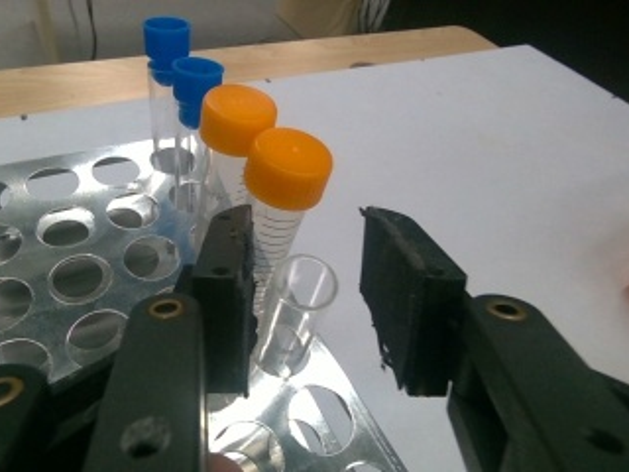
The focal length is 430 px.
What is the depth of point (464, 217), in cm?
30.3
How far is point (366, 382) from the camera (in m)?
0.207
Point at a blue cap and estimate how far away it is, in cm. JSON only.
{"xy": [197, 71], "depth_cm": 13.3}
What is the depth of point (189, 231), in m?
0.154
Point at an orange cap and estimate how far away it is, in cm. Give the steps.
Position in the image: (289, 158)
Opposite edges: (250, 156), (326, 181)
Size in pixels = sqrt((326 - 250)^2 + (181 - 156)^2) = 80 px
Real size: about 1.9 cm
Distance = focal length * real size / size in pixels = 430 * 1.9 / 80 = 10.2 cm
